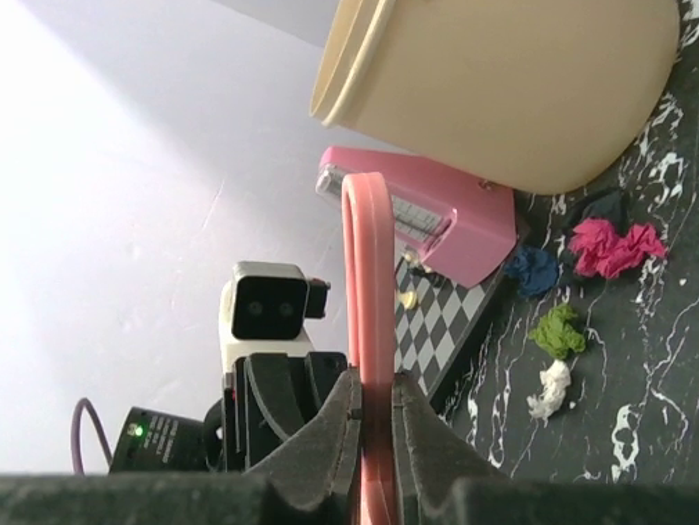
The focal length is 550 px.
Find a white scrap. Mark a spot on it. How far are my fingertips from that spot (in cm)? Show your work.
Where the fingertips would meet: at (380, 384), depth ~ 14.9 cm
White scrap: at (543, 406), depth ~ 44.3 cm
Ahead = object depth - fingertip depth = 44.3 - 14.9 = 29.4 cm
Right of the fingertips ~ 13.0 cm
Down from the fingertips ~ 5.8 cm
Straight-line distance = sqrt(ahead**2 + right**2 + down**2) = sqrt(29.4**2 + 13.0**2 + 5.8**2) = 32.7 cm
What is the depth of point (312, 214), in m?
0.90
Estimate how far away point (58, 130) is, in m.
0.78
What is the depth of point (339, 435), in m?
0.10
